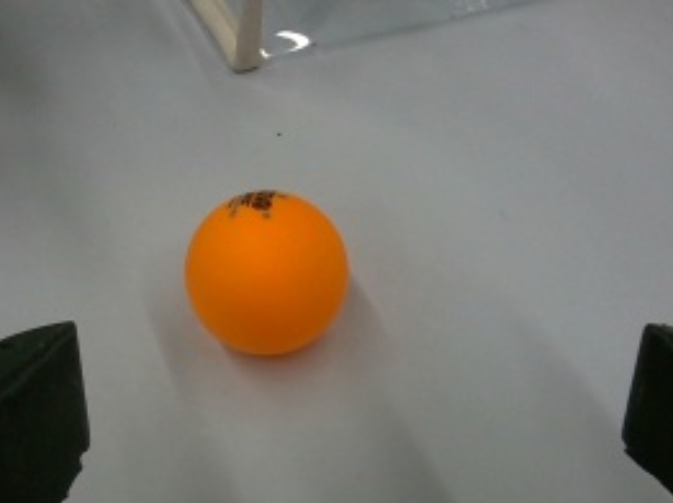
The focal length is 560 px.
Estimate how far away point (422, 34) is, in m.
0.23
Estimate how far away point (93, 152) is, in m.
0.18
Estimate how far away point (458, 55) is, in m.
0.22
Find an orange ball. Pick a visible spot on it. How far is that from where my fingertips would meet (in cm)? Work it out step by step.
Where the fingertips would meet: pixel (351, 339), depth ≈ 11.2 cm
Orange ball: pixel (268, 270), depth ≈ 12.0 cm
Ahead = object depth − fingertip depth = 12.0 − 11.2 = 0.8 cm
Right of the fingertips ≈ -1.7 cm
Down from the fingertips ≈ -1.4 cm
Distance = √(ahead² + right² + down²) = √(0.8² + (-1.7)² + (-1.4)²) = 2.3 cm
